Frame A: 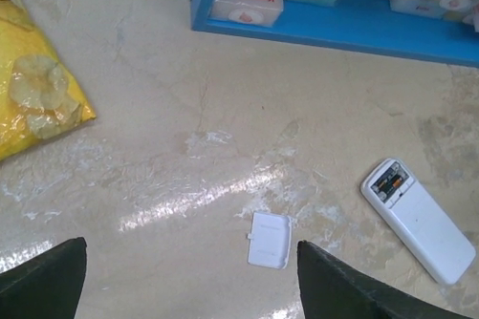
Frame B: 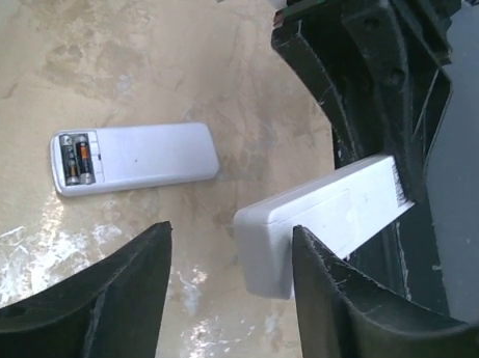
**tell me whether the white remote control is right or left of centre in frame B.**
left

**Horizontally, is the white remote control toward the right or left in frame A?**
right

